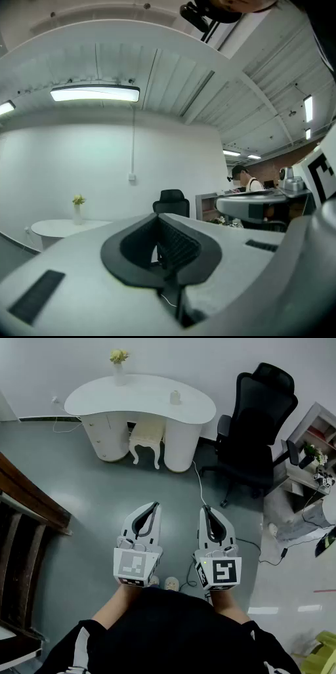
<question>Between point (190, 94) and point (81, 224), what's closest to the camera?</question>
<answer>The nearer one is point (81, 224).</answer>
<question>Which of the two, point (172, 161) or point (89, 174), is further from the camera?</question>
<answer>My answer is point (172, 161).</answer>
<question>depth of point (218, 142)</question>
<answer>Maybe 7 ft.</answer>
<question>How far does point (171, 111) lie from the point of view of this shot?</question>
<answer>Roughly 6 ft from the viewpoint.</answer>
<question>what is distance of point (213, 179) to the camera</question>
<answer>About 6 ft from the camera.</answer>
<question>Determine the distance from point (81, 224) to point (190, 94).</question>
<answer>That's roughly 8 ft.</answer>
<question>Please determine how far apart point (213, 179) and point (89, 174) are.</question>
<answer>About 7 ft apart.</answer>
<question>how far is point (172, 161) from point (171, 111) in real life</question>
<answer>I get 4 ft.</answer>
